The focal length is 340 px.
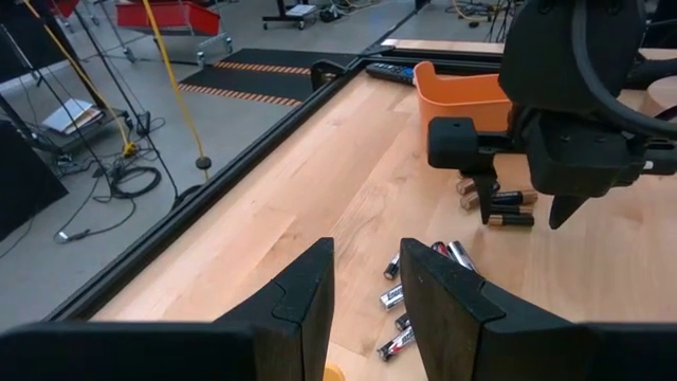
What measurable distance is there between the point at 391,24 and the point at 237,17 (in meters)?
2.460

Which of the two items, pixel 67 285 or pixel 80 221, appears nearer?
pixel 67 285

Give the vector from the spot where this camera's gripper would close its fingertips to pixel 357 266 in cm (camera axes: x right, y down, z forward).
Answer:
(0.5, 4.9, 21.8)

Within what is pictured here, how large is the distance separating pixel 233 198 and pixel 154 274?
0.124 m

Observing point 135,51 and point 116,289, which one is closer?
point 116,289

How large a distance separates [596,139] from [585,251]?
0.144m

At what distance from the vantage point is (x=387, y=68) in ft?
2.115

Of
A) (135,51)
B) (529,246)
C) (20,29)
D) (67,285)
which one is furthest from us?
(135,51)

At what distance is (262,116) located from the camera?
2.499 m

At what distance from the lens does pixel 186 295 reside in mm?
326

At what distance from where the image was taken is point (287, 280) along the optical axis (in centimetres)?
7.4

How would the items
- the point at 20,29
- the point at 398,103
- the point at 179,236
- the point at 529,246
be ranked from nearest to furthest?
the point at 529,246
the point at 179,236
the point at 398,103
the point at 20,29

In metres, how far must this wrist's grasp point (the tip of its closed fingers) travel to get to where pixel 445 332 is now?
0.040

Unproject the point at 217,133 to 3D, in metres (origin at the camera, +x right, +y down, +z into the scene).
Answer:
(-0.866, -0.424, 2.389)

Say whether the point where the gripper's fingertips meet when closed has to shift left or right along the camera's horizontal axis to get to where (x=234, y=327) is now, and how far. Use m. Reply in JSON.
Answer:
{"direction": "left", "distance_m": 0.021}

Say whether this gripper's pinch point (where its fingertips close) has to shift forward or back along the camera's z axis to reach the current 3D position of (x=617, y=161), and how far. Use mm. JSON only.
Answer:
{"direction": "forward", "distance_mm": 92}

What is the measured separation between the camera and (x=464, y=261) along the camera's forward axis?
301 millimetres

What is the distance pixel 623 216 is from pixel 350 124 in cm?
35.7

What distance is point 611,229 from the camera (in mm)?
323

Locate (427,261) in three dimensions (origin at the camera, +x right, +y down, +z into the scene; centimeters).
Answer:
(2.2, 1.7, 8.6)

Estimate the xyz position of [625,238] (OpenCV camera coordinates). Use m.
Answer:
(0.263, 0.041, 0.313)

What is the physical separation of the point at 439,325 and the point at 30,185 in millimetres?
2518

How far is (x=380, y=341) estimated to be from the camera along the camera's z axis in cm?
26.8

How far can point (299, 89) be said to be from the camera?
2.793 metres

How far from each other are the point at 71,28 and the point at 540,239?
4.964 meters

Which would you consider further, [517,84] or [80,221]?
[80,221]

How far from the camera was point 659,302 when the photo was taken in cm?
26.5
